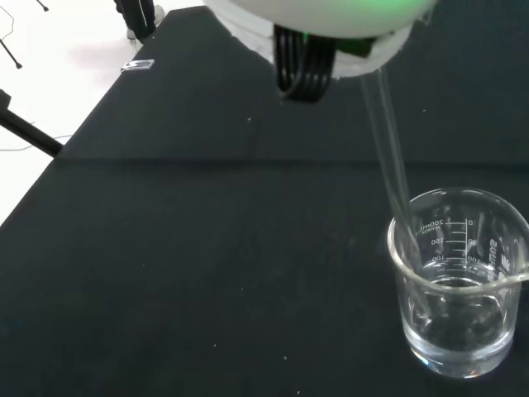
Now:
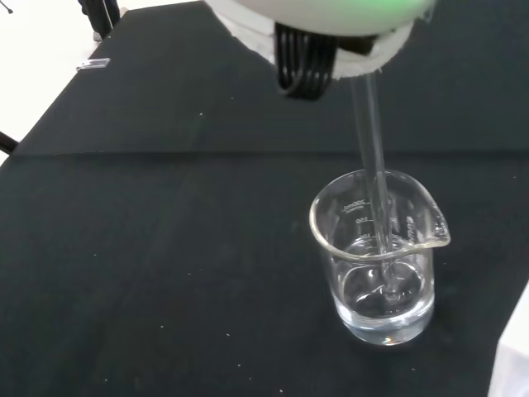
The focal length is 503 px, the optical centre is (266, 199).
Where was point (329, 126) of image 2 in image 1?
[386, 135]
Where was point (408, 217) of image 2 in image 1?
[492, 241]
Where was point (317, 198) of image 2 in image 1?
[394, 219]
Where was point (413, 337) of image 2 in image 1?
[490, 369]
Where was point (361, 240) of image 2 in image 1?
[434, 262]
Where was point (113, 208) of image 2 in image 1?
[161, 215]
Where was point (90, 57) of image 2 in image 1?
[134, 58]
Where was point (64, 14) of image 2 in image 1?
[99, 12]
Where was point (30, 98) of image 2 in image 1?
[65, 95]
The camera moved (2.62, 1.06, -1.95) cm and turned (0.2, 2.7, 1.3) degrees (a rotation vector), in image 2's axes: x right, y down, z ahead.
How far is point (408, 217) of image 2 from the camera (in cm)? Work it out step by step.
Same point in image 1: (492, 241)
Lens distortion: small
Without the rotation = (492, 241) rotated by (-0.2, -2.7, -1.3) degrees = (465, 237)
Disparity in x = 465 - 408 = 57 px
Pixels from centre = 465 - 266 = 199 px
Depth = (focal length * move right - pixels from centre * move ahead) / disparity = (503 * 2.62 - 199 * (-1.95)) / 57 = (1317.86 - (-388.05)) / 57 = 1705.91 / 57 = 29.9 cm
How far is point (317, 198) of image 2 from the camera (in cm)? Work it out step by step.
Same point in image 1: (394, 219)
Lens distortion: small
Without the rotation = (394, 219) rotated by (-0.2, -2.7, -1.3) degrees = (369, 218)
Disparity in x = 369 - 317 = 52 px
Pixels from centre = 369 - 266 = 103 px
Depth = (focal length * move right - pixels from centre * move ahead) / disparity = (503 * 2.62 - 103 * (-1.95)) / 52 = (1317.86 - (-200.85)) / 52 = 1518.71 / 52 = 29.2 cm
